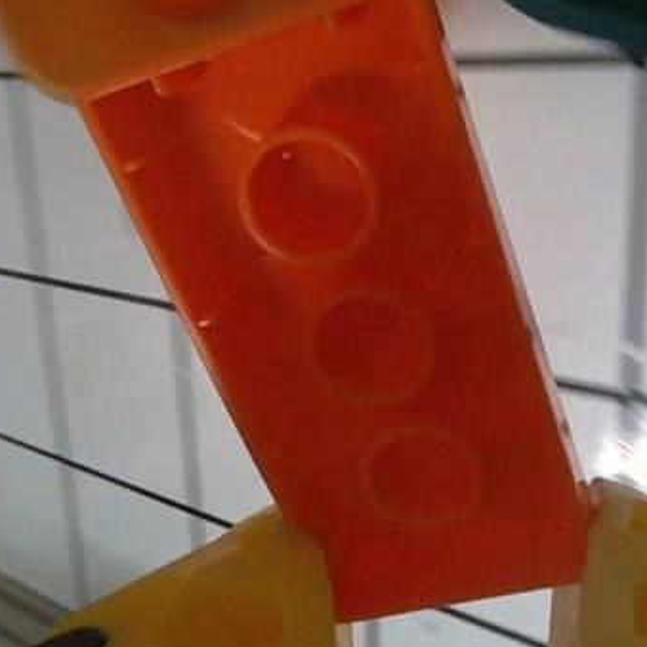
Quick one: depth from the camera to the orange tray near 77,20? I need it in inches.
10.0

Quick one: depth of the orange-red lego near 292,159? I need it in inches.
2.5

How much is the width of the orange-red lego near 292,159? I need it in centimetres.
2.9

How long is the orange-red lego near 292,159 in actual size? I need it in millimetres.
55

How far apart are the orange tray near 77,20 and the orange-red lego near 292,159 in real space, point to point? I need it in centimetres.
23.2

